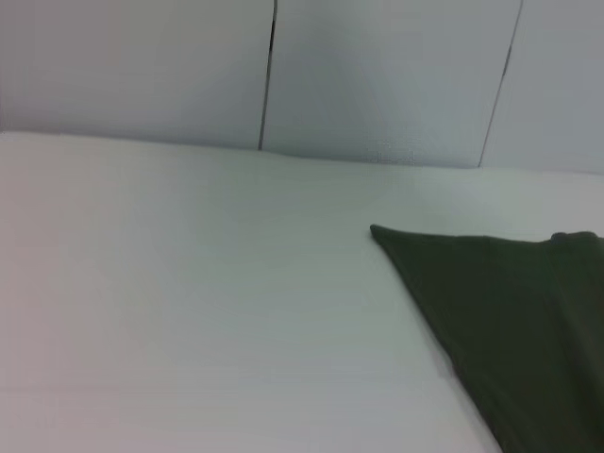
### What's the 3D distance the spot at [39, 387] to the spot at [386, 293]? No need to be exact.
30 centimetres

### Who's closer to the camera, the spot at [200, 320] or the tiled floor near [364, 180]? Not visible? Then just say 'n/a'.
n/a

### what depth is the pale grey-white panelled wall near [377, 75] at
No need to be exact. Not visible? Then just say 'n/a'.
92 centimetres

